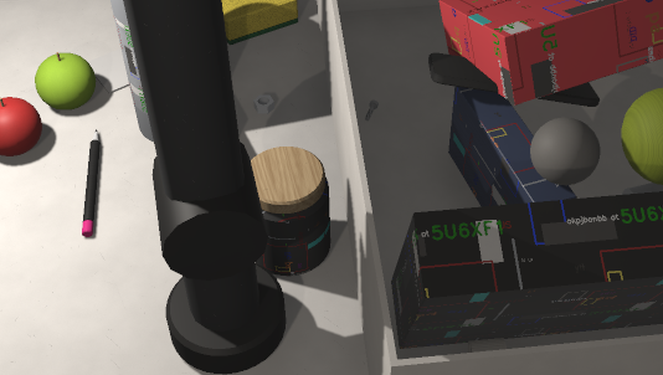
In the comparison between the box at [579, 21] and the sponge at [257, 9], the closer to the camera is the box.
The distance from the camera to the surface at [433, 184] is 919 mm.
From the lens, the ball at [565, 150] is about 748 mm away.
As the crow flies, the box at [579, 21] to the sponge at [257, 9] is 408 mm.
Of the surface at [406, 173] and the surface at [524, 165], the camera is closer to the surface at [524, 165].
